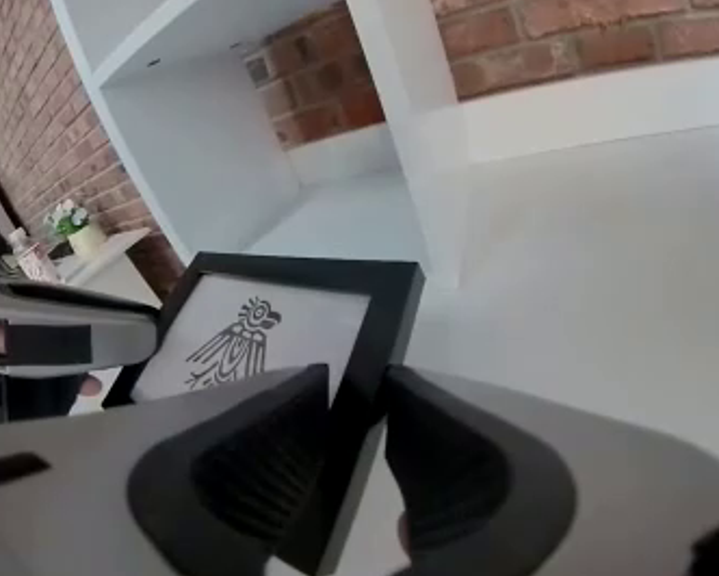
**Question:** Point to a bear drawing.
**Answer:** I can't see the bear drawing here.

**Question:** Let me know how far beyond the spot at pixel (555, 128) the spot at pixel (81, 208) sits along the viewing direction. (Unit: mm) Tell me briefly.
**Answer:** By about 485mm.

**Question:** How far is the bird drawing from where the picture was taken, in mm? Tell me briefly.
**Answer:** Somewhere near 152mm.

